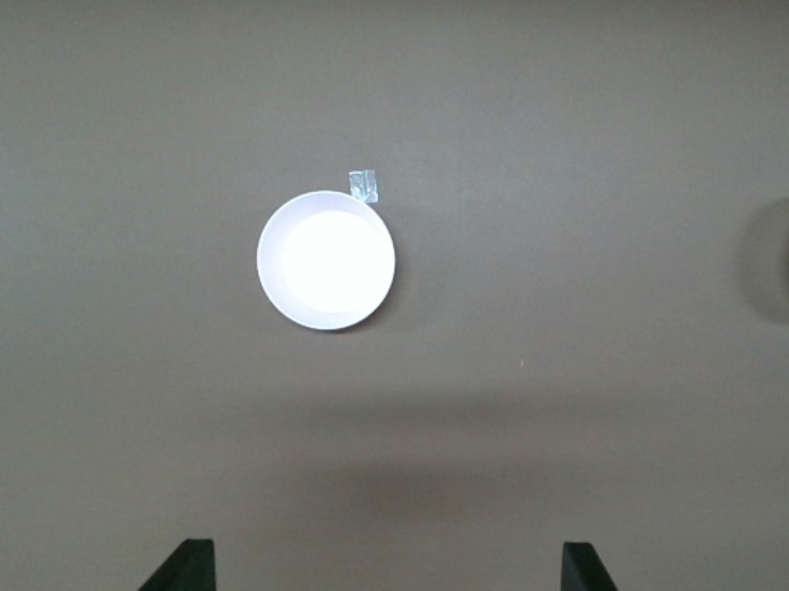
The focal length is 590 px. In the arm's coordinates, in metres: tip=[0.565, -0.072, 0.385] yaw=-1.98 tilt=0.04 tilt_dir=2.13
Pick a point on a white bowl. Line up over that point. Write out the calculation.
White bowl: at (324, 257)
Spot straight below the gripper: (426, 348)
Error right in the picture ≈ -0.093 m
Error up in the picture ≈ 0.087 m
Picture right, in the arm's axes = (cos(yaw), sin(yaw)) = (cos(-1.98), sin(-1.98)) = (-0.398, -0.917)
Picture up, in the arm's axes = (-sin(yaw), cos(yaw)) = (0.917, -0.398)
Move = error right * picture right + error up * picture up = -0.093 * (-0.398, -0.917) + 0.087 * (0.917, -0.398) = (0.117, 0.051) m
Goal = tip + move = (0.565, -0.072) + (0.117, 0.051) = (0.682, -0.021) m
Length of the move = sqrt(0.117^2 + 0.051^2) = 0.128 m
Already lined up (within 0.02 m)? 0.128 >= 0.02, so no
